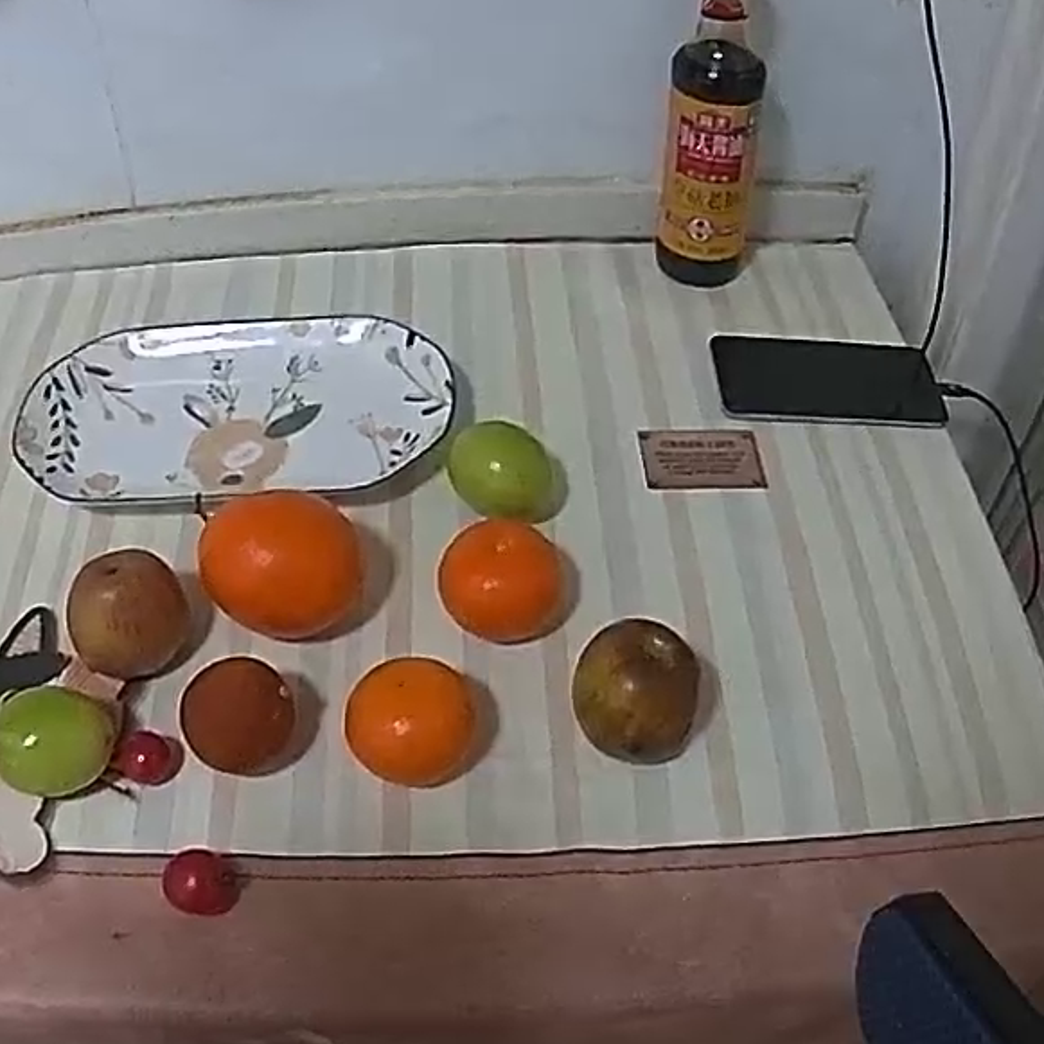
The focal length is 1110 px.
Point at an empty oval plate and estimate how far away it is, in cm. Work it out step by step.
Position in the image: (232, 408)
Edge pixels: (10, 424), (467, 400)
Size in pixels = √((467 − 10)² + (424 − 400)²) = 458 px
Actual size ≈ 29.1 cm
Depth = focal length × actual size / size in pixels = 1110 × 29.1 / 458 = 70.5 cm
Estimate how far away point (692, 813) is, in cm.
51.9
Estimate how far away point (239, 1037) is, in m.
0.48
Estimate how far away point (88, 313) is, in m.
0.79
